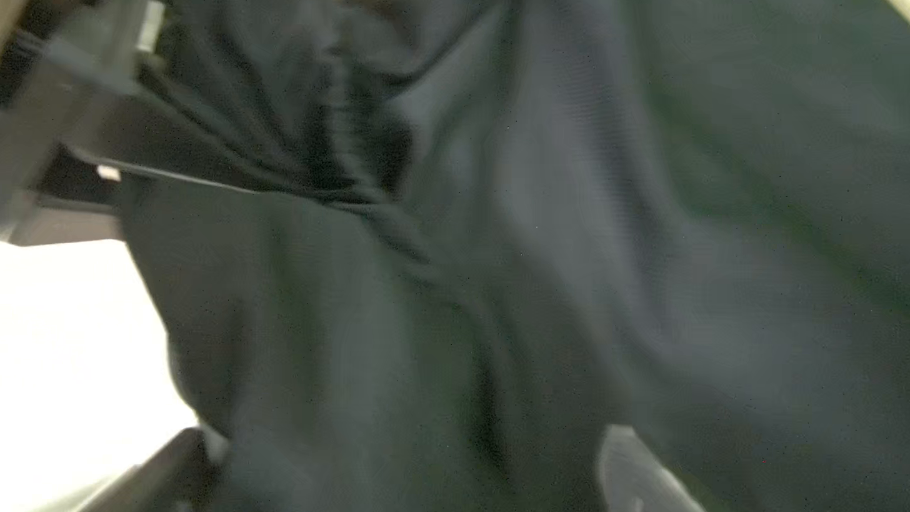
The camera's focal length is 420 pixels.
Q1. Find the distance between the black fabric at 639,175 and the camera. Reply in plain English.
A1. The depth is 6.2 in.

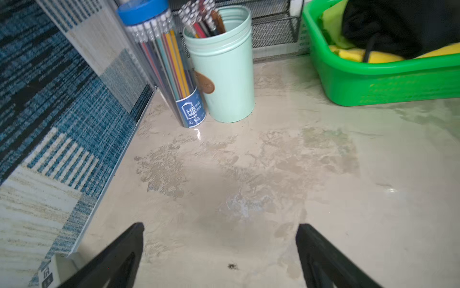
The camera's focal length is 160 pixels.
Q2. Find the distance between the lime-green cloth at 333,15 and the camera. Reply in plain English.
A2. The depth is 12.6 in.

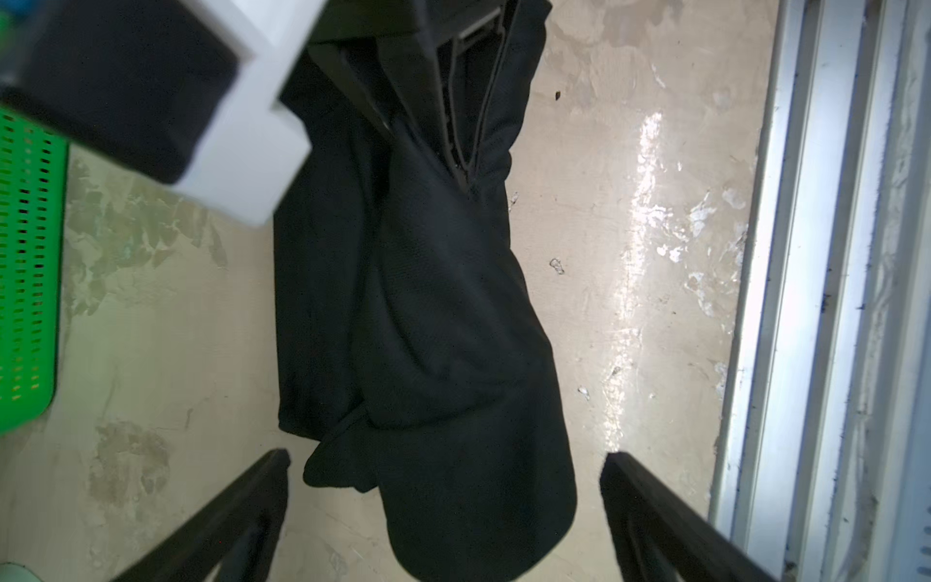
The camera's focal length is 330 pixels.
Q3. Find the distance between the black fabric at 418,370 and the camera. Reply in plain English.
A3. The depth is 6.1 in.

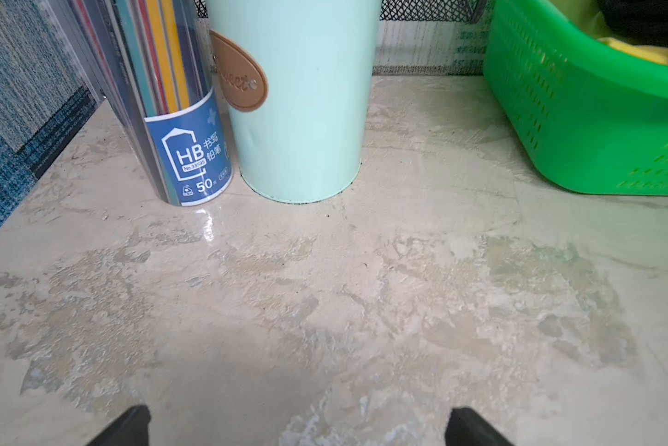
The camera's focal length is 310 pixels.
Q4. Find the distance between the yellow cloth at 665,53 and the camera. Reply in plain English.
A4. The depth is 6.5 in.

